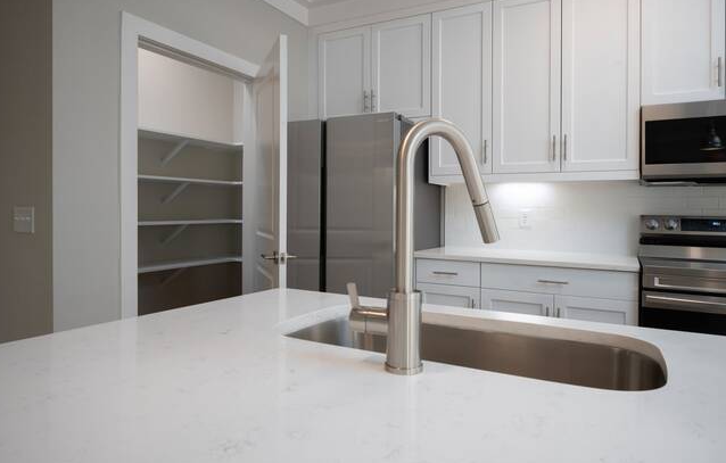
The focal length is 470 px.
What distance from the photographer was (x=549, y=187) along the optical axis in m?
2.97

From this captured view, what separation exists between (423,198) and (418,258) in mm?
416

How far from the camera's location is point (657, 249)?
2.53m

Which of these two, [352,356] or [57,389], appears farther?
[352,356]

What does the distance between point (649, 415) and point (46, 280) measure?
207cm

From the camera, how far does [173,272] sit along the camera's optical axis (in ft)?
12.4

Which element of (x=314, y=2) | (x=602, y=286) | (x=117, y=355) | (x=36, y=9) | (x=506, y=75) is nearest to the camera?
(x=117, y=355)

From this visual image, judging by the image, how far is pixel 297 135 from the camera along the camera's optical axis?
2937 mm

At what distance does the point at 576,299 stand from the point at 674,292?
1.36ft

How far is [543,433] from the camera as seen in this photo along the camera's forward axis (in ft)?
1.76

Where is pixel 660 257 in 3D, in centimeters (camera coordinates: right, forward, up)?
(157, 249, -14)

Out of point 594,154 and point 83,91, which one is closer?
point 83,91

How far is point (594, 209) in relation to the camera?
9.36ft

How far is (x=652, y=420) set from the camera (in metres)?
0.57

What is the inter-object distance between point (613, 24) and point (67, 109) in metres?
2.66

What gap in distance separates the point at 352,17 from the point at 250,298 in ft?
8.38

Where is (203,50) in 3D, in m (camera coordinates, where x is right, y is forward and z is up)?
(-0.85, 2.50, 0.96)

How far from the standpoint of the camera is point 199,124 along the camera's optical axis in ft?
13.2

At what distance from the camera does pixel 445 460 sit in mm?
479

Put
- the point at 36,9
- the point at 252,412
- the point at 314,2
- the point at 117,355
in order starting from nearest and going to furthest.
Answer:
the point at 252,412 < the point at 117,355 < the point at 36,9 < the point at 314,2

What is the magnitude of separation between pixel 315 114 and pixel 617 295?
2.26 meters

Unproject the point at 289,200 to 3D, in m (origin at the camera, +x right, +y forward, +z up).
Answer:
(-0.46, 2.96, 0.19)

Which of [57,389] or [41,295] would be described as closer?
[57,389]
